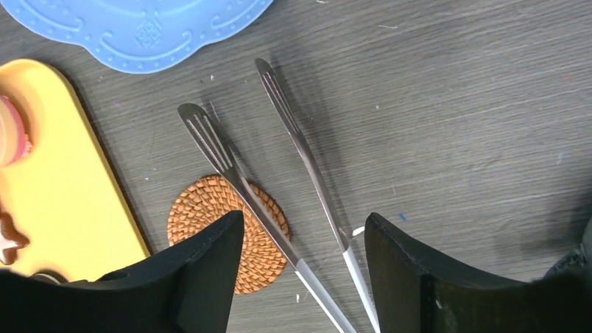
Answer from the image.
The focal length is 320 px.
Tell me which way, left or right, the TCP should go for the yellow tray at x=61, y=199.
left

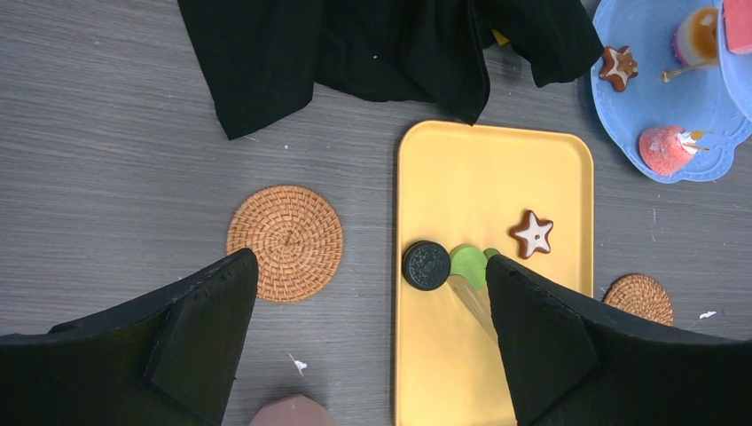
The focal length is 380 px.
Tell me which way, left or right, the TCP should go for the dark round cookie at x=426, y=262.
right

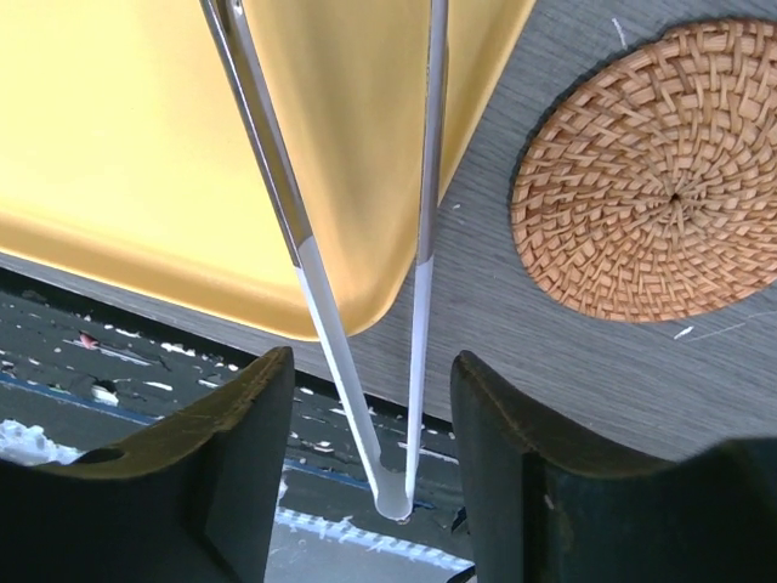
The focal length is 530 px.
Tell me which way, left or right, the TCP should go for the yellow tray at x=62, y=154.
left

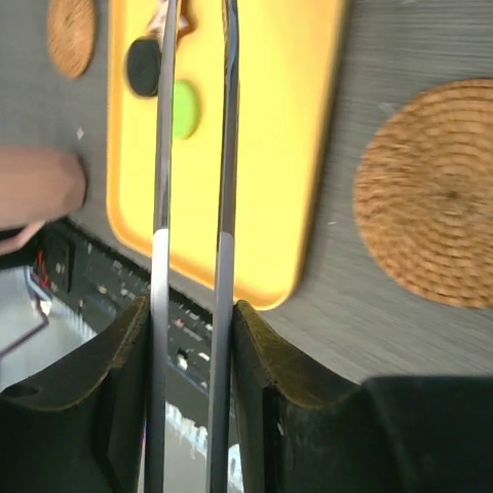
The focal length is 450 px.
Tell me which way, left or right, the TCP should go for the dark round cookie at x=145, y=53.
left

